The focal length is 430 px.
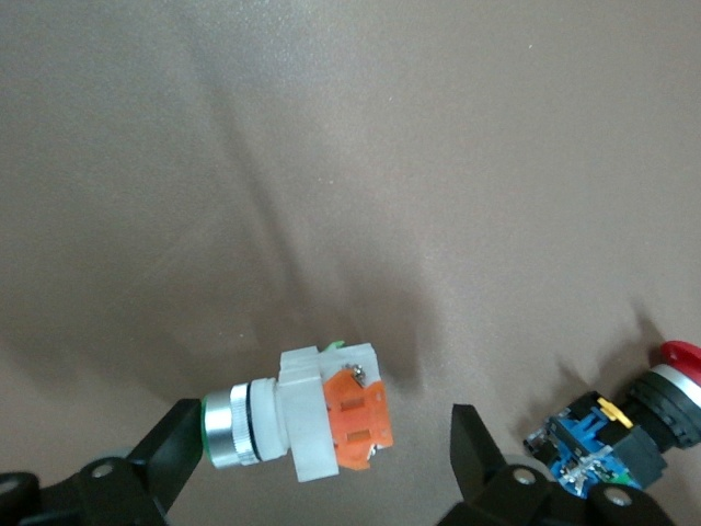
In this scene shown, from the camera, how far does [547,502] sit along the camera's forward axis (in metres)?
0.098

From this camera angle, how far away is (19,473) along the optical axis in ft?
0.338

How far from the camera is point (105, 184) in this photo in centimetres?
14.7

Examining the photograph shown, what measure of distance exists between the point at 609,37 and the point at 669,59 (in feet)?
0.090

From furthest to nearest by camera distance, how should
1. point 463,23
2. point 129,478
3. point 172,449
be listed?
1. point 463,23
2. point 172,449
3. point 129,478

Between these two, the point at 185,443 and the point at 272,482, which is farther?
the point at 272,482

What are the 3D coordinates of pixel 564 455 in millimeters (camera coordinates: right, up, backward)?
(85, -75, -169)

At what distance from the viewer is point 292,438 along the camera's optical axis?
0.446 ft

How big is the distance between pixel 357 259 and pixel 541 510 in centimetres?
9.8

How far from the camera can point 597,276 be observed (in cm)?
17.8

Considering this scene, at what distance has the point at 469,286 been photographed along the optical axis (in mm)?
170

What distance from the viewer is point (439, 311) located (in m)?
0.170

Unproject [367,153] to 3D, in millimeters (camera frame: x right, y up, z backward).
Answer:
(5, 42, -157)

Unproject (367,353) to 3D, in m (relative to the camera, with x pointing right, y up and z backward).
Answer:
(0.004, -0.028, -0.139)

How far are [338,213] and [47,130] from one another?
0.336ft

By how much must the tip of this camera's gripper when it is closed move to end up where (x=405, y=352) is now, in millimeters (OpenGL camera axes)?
(31, 28, -6)

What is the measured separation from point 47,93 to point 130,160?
33 millimetres

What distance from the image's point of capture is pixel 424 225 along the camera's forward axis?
0.539 feet

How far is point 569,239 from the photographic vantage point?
173 mm

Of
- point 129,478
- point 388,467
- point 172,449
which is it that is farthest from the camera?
point 388,467

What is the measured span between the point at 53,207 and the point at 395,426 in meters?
0.152

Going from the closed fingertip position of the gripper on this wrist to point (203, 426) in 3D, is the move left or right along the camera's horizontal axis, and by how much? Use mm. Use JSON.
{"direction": "left", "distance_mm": 38}

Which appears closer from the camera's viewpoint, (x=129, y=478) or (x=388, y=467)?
(x=129, y=478)

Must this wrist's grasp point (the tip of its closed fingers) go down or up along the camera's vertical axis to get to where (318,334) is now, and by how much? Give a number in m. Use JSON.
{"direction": "up", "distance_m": 0.036}

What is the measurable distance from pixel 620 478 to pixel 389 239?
12.7 centimetres

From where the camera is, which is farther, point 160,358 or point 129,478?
point 160,358

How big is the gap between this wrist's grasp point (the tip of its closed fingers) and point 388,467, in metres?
0.035
